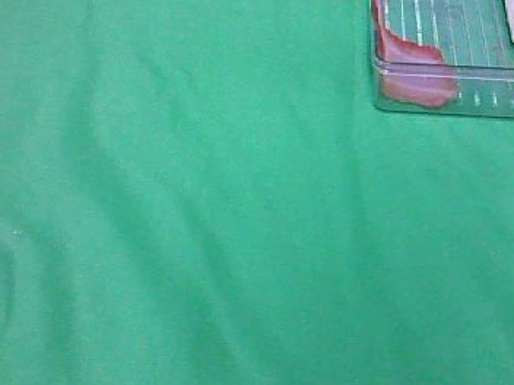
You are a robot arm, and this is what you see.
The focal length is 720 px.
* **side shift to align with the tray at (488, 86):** Right by 13.9 cm
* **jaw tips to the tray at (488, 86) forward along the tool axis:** 32.1 cm
